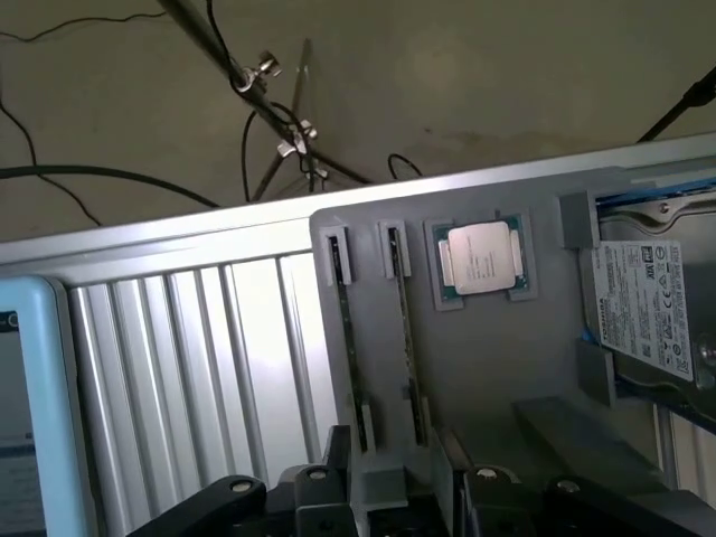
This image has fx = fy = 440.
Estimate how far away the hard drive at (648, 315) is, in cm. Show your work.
True span: about 10.5 cm
Opposite edges: (648, 189), (648, 396)
Apparent span = 396 - 189 = 207 px
Depth = focal length * true span / apparent span = 440 * 10.5 / 207 = 22.3 cm
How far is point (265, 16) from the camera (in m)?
1.11
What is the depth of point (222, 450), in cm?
30.5
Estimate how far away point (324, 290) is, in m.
0.29
